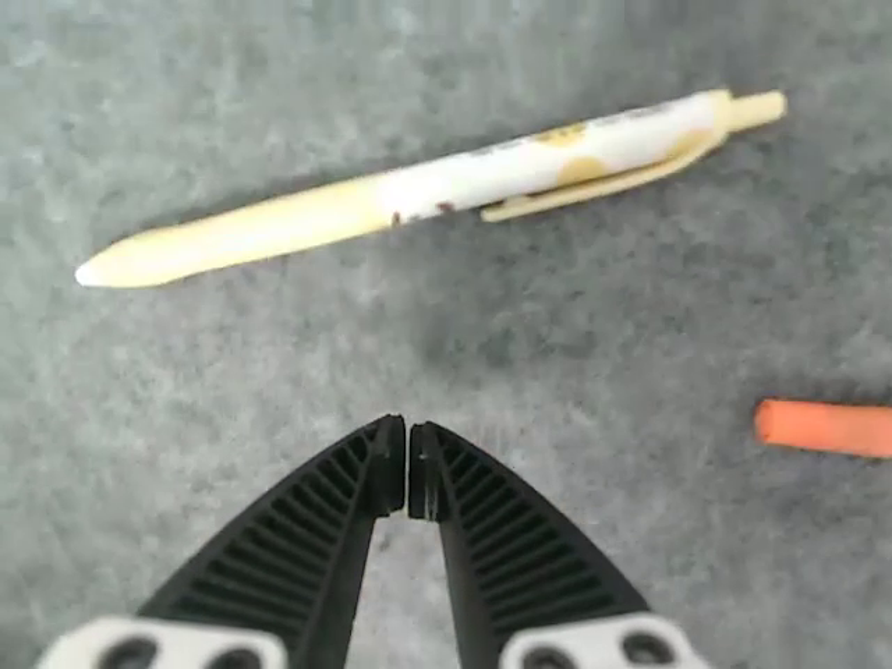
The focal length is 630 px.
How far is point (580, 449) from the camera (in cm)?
14.1
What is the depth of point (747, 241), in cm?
13.0
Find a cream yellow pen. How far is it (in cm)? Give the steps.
Pixel: (417, 188)
Edges: (85, 285), (786, 110)
Size in pixels = sqrt((786 - 85)**2 + (285 - 110)**2) = 723 px
True size ~ 15.2 cm
Depth = focal length * true size / size in pixels = 630 * 15.2 / 723 = 13.2 cm
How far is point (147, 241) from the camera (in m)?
0.136
